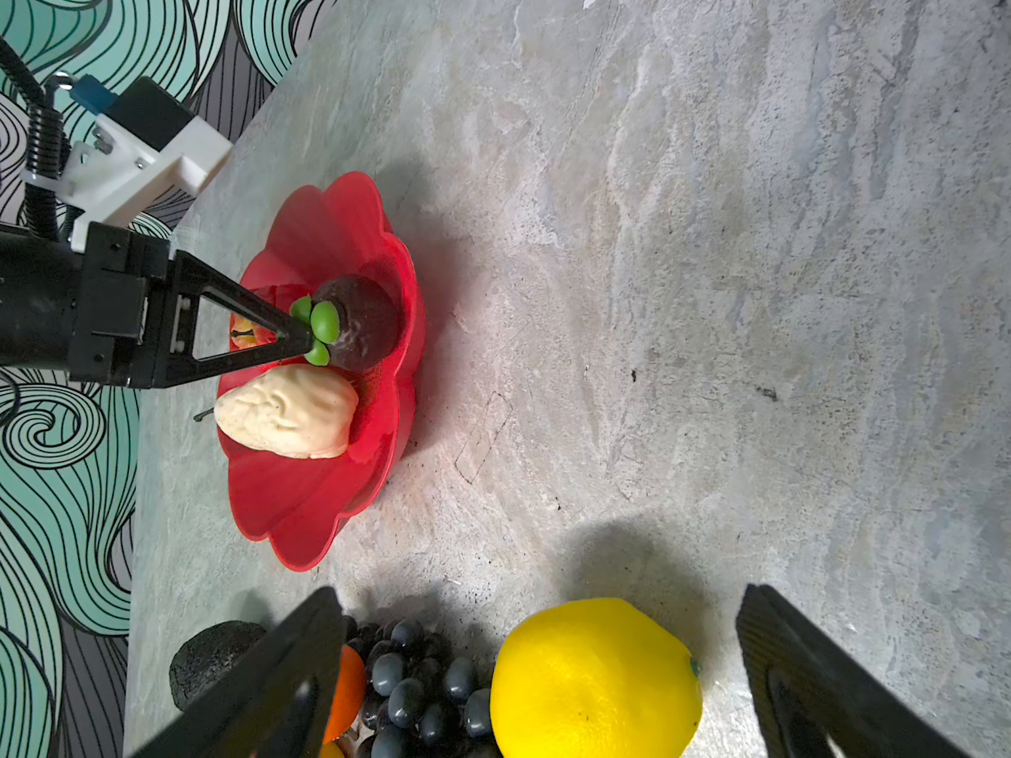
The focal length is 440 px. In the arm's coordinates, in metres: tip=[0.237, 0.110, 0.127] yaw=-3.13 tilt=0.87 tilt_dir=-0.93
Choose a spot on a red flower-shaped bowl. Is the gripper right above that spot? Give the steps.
Red flower-shaped bowl: pixel (295, 499)
Where the gripper would land: (696, 531)
Error right in the image ≈ -0.286 m
Error up in the image ≈ 0.001 m
Image right, in the arm's axes = (cos(yaw), sin(yaw)) = (cos(-3.13), sin(-3.13)) = (-1.000, -0.012)
Image up, in the arm's axes = (-sin(yaw), cos(yaw)) = (0.012, -1.000)
Move = error right × image right + error up × image up = -0.286 × (-1.000, -0.012) + 0.001 × (0.012, -1.000) = (0.286, 0.002) m
New position = tip + move = (0.237, 0.110) + (0.286, 0.002) = (0.523, 0.112) m
Length of the move = √(0.286² + 0.002²) = 0.286 m
Lined up (within 0.02 m)? 0.286 ≥ 0.02, so no
